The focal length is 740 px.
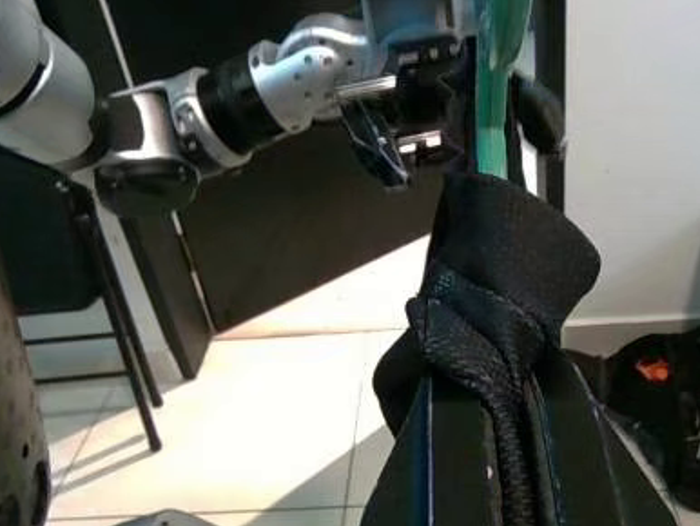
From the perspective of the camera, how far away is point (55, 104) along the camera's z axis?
0.404m

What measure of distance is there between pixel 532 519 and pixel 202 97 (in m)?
0.423

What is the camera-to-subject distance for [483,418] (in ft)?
0.256

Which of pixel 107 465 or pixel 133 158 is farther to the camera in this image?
pixel 107 465

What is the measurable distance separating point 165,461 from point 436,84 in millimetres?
1105

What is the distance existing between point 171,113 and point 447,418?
0.420 m

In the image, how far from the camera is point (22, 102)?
0.385 m

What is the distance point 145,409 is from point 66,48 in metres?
1.052

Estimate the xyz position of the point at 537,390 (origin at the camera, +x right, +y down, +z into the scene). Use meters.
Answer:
(0.022, 0.014, 0.082)

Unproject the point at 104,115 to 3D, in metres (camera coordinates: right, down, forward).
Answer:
(-0.143, -0.088, 0.450)

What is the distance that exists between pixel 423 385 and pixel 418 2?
0.300 meters

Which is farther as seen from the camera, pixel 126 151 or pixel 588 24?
pixel 588 24

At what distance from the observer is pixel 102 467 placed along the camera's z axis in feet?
4.362

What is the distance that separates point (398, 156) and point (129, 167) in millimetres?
173

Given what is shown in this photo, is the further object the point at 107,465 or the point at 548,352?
the point at 107,465

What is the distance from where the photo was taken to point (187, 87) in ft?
1.519

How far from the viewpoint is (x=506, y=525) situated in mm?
69

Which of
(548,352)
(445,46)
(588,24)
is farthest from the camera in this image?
(588,24)

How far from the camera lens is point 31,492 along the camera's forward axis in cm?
32.3

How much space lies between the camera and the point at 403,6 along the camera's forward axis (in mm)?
351

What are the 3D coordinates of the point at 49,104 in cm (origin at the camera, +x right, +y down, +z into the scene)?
(-15.4, -8.3, 40.0)

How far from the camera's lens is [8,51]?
363mm

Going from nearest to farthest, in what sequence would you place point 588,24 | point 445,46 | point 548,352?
point 548,352
point 445,46
point 588,24
